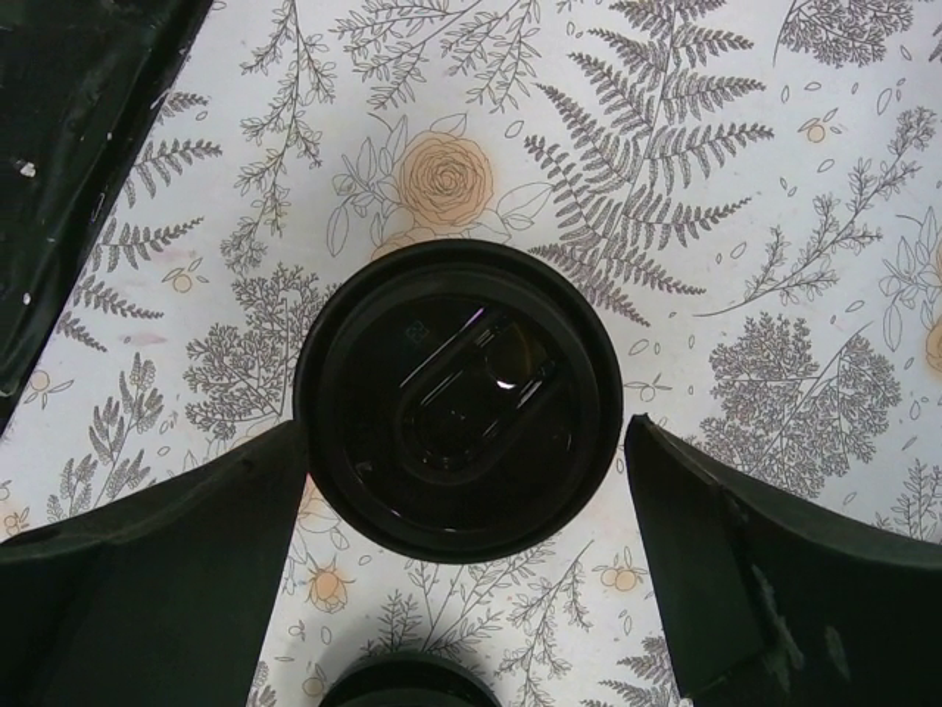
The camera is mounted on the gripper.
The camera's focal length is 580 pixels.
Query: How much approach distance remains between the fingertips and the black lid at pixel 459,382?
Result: 0.3 inches
